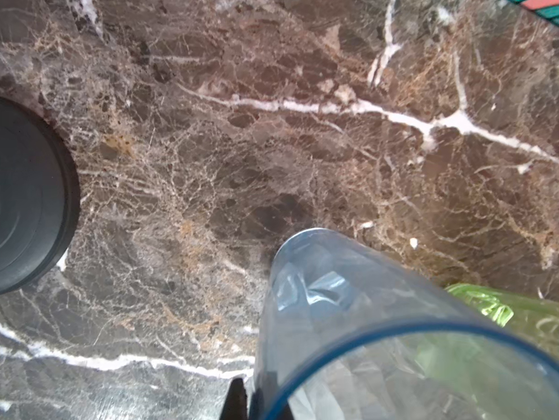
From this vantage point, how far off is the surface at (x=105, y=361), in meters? The camera is 0.192 m from the surface at (x=105, y=361).
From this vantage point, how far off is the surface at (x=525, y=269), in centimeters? The camera is 24.4 cm from the surface at (x=525, y=269).
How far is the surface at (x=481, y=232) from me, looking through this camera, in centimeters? Maybe 23.7 cm.
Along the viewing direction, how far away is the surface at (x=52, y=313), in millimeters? I'd estimate 186 mm.
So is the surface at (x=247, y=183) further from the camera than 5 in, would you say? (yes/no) yes
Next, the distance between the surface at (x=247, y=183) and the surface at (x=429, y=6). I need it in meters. About 0.168 m.
